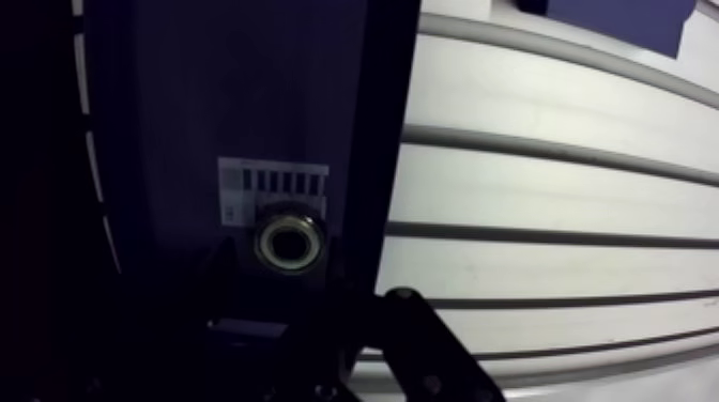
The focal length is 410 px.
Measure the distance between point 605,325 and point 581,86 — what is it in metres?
0.183

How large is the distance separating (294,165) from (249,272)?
0.066 m

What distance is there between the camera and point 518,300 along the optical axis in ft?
0.772

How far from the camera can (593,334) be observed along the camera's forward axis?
0.255 metres

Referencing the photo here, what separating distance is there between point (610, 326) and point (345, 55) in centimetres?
26.2

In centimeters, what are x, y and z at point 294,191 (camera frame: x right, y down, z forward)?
(-2.7, -0.9, 18.5)

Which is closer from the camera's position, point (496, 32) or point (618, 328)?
point (496, 32)

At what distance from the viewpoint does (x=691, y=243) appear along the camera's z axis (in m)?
0.221

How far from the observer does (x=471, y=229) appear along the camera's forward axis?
0.685 feet

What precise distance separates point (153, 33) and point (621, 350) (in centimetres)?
37.9

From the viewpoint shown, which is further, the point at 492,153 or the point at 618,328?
the point at 618,328

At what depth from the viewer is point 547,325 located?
24.7cm

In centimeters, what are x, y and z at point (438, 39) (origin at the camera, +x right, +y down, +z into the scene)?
(3.5, -7.2, 15.8)

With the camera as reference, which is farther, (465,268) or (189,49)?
(465,268)

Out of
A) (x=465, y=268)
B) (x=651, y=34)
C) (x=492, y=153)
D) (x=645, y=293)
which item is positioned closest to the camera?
(x=651, y=34)

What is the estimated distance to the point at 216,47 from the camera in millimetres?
151

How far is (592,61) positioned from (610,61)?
12 mm

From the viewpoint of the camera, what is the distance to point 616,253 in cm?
21.9

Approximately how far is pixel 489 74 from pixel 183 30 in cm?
13.2

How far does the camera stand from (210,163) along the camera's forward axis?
0.176 metres

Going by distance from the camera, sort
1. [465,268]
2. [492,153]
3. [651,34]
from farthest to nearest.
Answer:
[465,268] → [492,153] → [651,34]

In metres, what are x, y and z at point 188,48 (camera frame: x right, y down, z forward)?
(-0.069, -0.068, 0.150)

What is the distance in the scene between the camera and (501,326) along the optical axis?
0.244 metres
